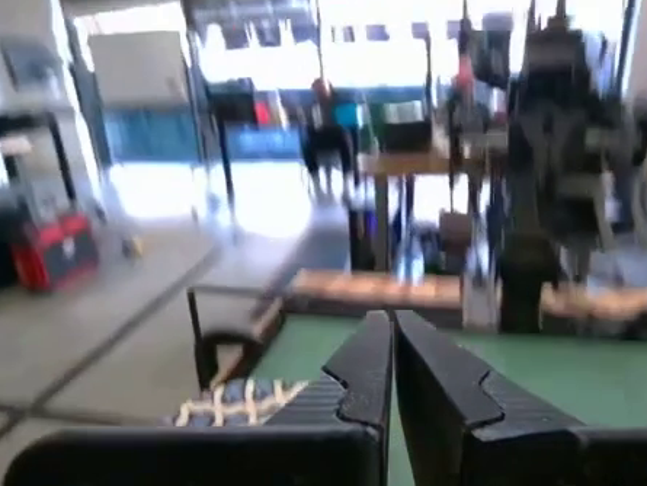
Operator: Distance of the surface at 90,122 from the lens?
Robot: roughly 4.70 meters
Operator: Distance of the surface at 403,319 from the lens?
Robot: roughly 0.10 meters
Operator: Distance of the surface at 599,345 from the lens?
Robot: roughly 0.66 meters
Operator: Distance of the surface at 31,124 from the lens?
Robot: roughly 3.70 meters
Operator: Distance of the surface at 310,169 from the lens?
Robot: roughly 4.45 meters
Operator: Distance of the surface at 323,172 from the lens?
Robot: roughly 4.41 meters
